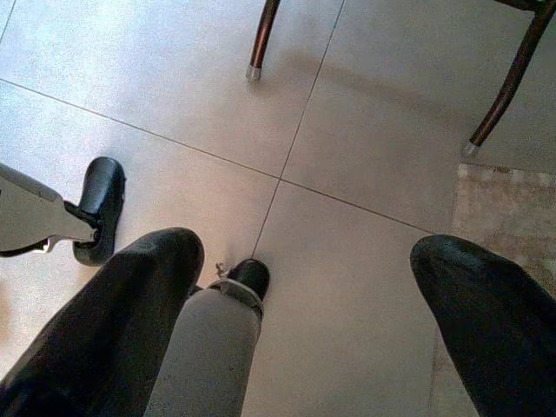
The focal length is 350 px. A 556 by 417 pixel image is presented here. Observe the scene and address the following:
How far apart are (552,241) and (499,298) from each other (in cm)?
72.5

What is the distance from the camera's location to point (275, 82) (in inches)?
24.81

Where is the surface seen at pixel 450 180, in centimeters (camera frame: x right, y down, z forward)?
(31.3, -4.4, 63.1)

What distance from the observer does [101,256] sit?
23.53 inches

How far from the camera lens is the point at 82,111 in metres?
0.63

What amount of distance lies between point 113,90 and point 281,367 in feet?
1.92

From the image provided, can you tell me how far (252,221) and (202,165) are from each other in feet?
0.44

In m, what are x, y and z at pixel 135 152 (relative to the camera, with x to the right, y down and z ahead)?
(-0.260, -0.094, 0.630)

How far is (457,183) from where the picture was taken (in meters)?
0.63

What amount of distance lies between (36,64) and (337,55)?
1.806ft

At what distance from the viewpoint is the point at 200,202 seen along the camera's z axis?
627 mm

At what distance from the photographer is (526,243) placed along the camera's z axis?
632 millimetres

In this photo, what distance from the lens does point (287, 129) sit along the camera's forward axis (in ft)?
2.06

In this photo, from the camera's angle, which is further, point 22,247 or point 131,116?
point 131,116

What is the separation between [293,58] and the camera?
2.067 feet

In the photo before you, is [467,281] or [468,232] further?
[468,232]

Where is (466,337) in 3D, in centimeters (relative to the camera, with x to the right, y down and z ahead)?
(4.3, 3.1, 7.9)

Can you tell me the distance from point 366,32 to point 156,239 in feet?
2.16

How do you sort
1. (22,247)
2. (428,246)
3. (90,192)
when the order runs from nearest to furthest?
(428,246) < (22,247) < (90,192)

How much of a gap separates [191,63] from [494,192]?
0.60 m

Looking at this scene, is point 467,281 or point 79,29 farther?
point 79,29

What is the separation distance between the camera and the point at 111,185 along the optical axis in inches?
23.64

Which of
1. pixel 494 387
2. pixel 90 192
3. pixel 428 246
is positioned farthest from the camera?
pixel 90 192
